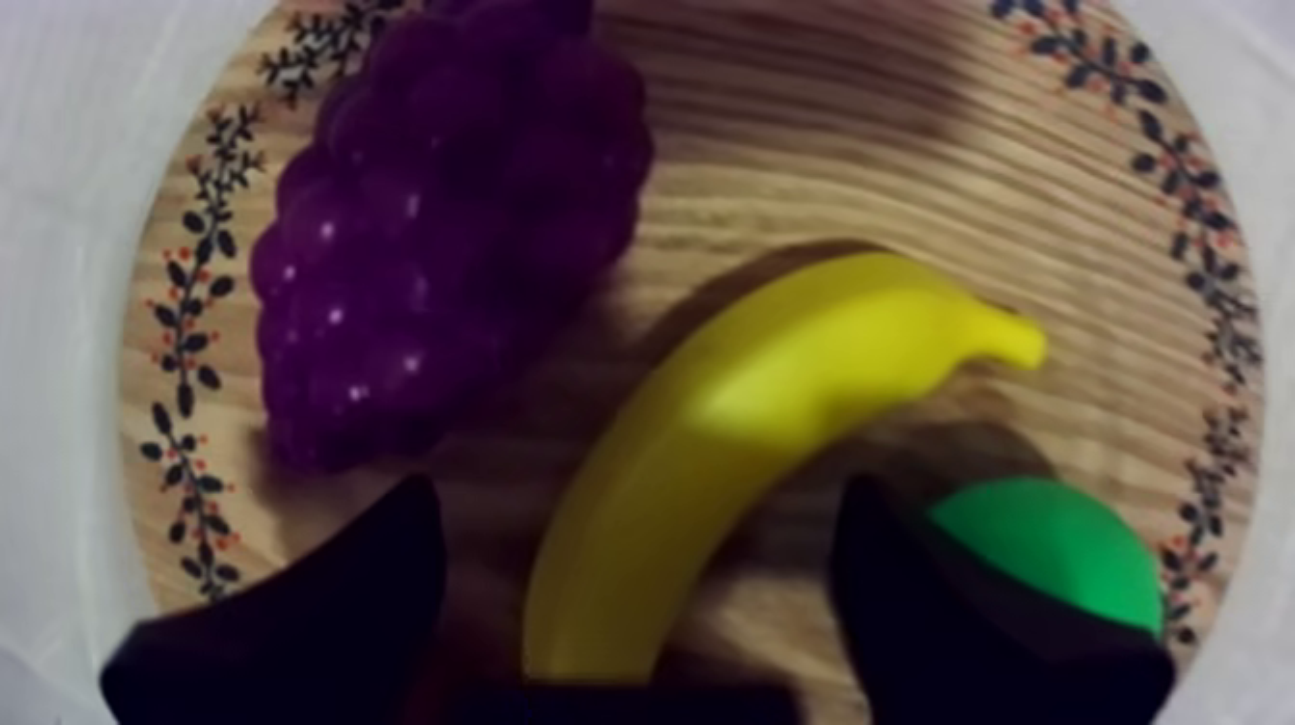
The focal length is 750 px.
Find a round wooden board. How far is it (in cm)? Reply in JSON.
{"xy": [810, 118], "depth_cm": 15.5}
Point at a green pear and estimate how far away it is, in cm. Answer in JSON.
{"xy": [1041, 552], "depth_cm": 12.0}
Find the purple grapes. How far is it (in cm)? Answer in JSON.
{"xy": [434, 232], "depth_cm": 11.6}
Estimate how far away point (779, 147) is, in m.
0.16
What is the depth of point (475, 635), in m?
0.17
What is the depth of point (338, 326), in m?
0.12
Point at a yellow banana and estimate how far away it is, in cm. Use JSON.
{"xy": [771, 396], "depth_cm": 13.1}
